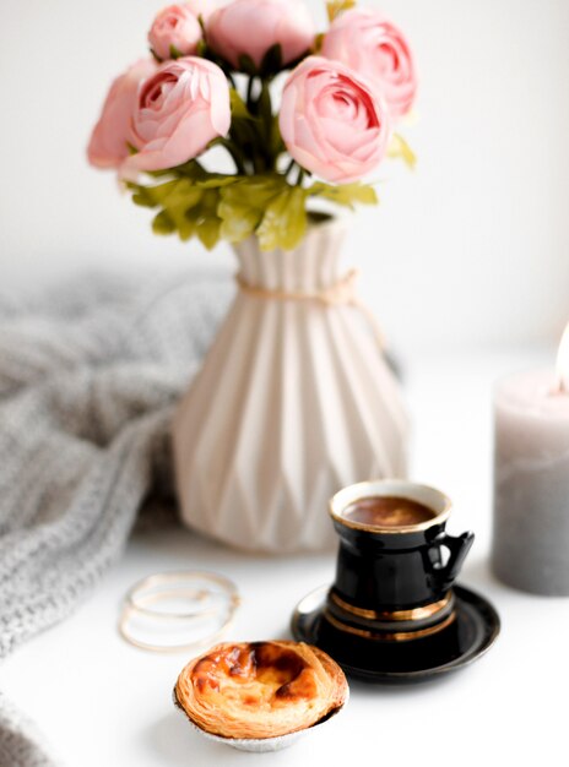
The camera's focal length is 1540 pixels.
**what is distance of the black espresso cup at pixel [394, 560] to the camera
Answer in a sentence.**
The distance between the lens and the black espresso cup at pixel [394, 560] is 79.6 centimetres.

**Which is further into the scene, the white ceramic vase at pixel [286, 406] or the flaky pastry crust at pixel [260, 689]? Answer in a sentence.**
Ranking the white ceramic vase at pixel [286, 406] and the flaky pastry crust at pixel [260, 689] by depth, the farther comes out as the white ceramic vase.

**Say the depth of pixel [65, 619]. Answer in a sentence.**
Relative to the camera, pixel [65, 619] sits at a depth of 87.0 centimetres.

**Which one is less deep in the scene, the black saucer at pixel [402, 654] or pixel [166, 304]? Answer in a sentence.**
In this photo, of the black saucer at pixel [402, 654] and pixel [166, 304], the one closer to the camera is the black saucer at pixel [402, 654].

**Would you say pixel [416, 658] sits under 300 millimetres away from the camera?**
no

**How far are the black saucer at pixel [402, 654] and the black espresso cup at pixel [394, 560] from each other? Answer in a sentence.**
The distance of the black saucer at pixel [402, 654] from the black espresso cup at pixel [394, 560] is about 4.8 centimetres.

